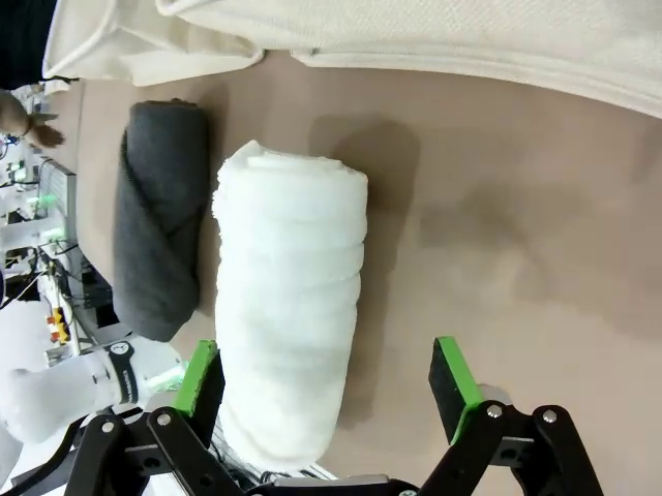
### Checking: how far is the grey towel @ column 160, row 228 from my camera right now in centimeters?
29.6

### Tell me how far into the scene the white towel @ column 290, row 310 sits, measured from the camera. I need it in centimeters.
19.4

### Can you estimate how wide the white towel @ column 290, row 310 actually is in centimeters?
8.2

